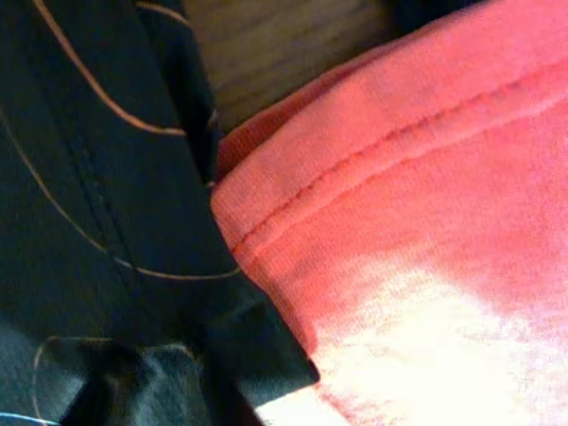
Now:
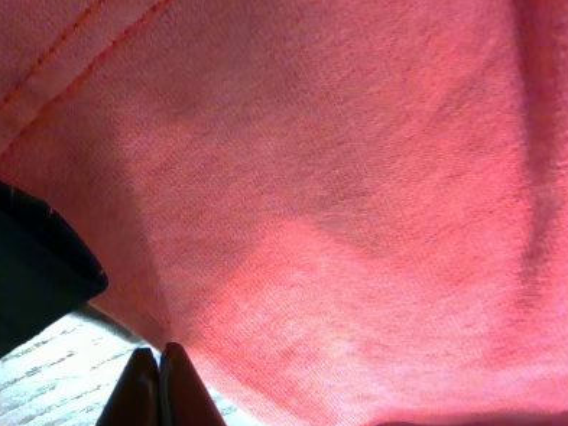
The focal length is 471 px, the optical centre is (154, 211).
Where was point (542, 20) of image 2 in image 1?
out of view
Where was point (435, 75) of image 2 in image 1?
out of view
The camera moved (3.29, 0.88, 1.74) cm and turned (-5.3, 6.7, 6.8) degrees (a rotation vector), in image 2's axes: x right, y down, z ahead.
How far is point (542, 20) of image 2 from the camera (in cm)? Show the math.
In image 1: out of view, so can't triangulate
Depth ≈ 6.3 cm
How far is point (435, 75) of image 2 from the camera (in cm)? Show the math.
In image 1: out of view, so can't triangulate
Depth ≈ 6.9 cm
